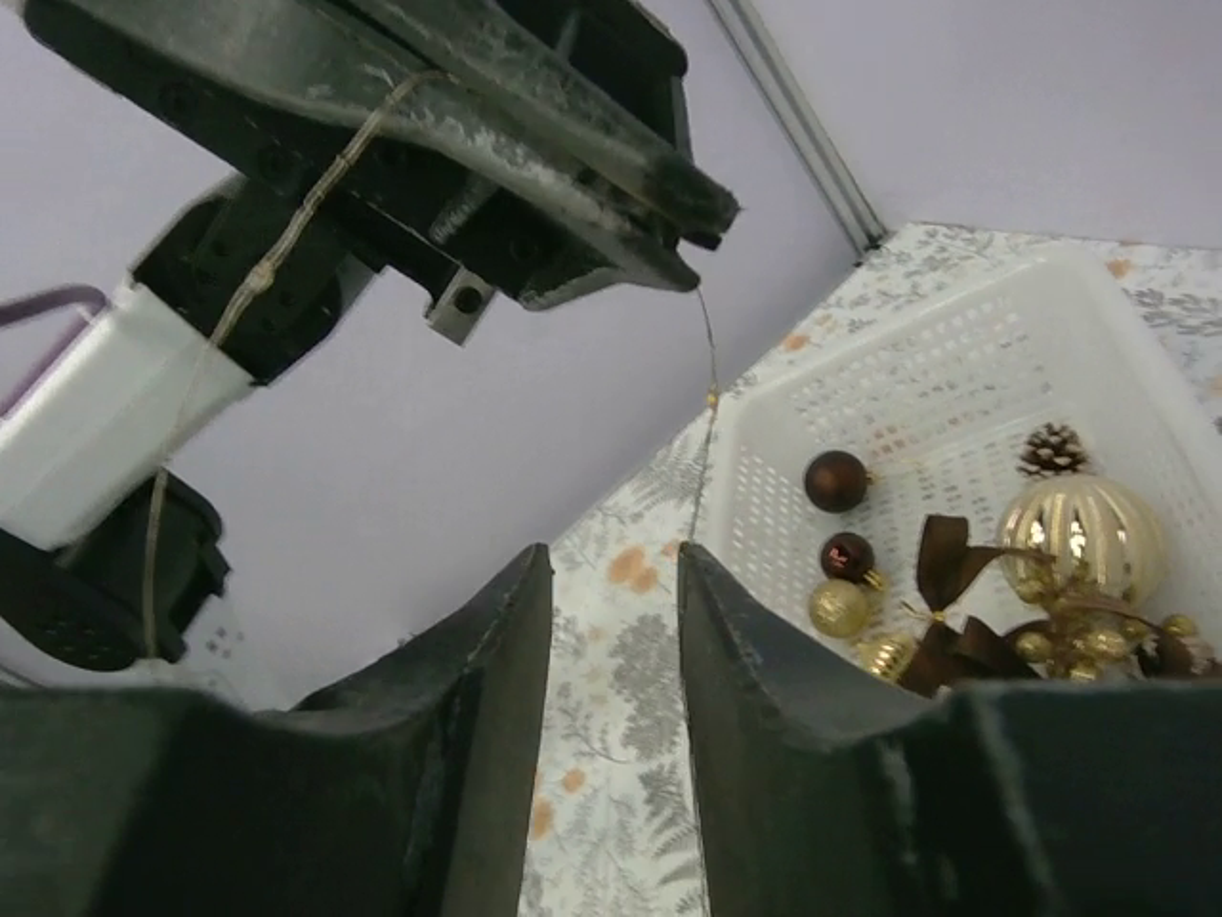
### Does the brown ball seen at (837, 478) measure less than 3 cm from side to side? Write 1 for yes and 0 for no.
0

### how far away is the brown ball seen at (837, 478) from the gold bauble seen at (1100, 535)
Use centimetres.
They're about 20.5 cm apart.

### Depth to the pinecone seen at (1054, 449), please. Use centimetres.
The pinecone seen at (1054, 449) sits about 44.7 cm away.

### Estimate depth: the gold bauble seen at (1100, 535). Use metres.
It's about 0.354 m away.

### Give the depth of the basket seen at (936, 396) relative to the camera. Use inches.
It's about 21.2 in away.

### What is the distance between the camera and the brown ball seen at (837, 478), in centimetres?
Depth: 54.5 cm.

